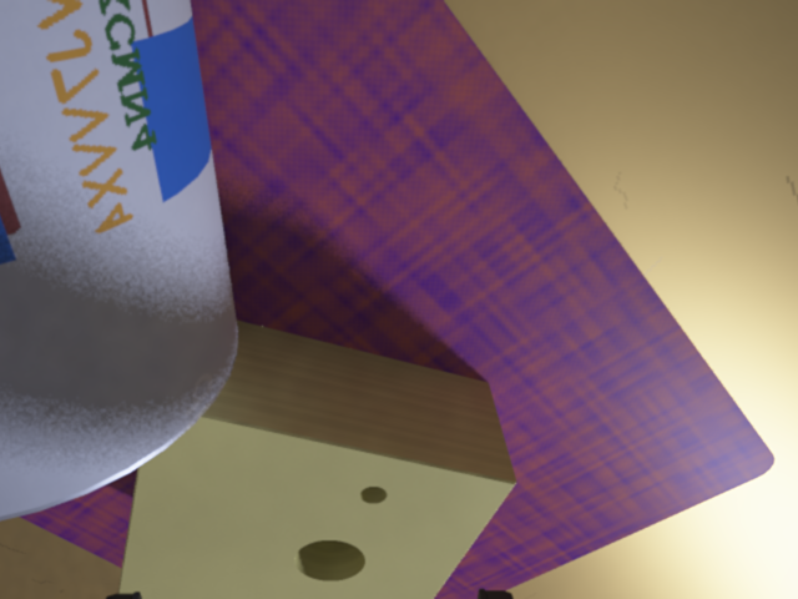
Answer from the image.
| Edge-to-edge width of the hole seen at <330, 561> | 19 millimetres |
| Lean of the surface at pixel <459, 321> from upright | 90° |
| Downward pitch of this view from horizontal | 56° |
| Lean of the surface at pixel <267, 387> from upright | 0° |
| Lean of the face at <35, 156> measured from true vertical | 42° |
